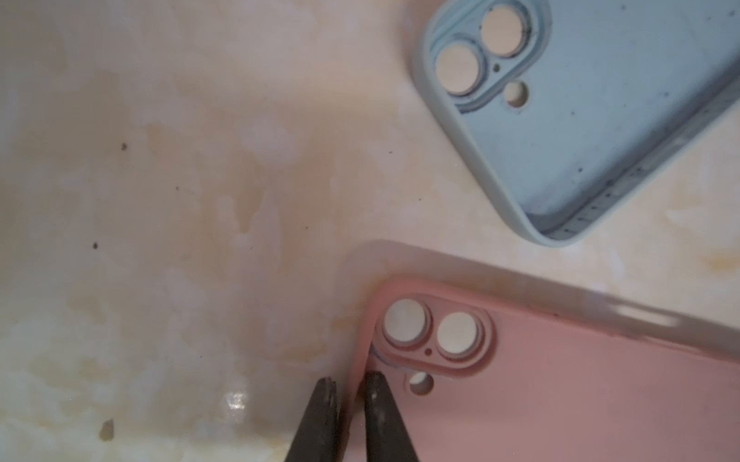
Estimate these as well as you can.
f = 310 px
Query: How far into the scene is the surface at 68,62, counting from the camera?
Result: 0.081 m
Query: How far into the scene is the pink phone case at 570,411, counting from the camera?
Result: 0.110 m
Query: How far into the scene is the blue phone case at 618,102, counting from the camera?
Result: 0.100 m
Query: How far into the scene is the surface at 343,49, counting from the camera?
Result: 0.090 m
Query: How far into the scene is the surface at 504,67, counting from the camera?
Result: 0.095 m
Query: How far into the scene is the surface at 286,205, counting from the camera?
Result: 0.093 m
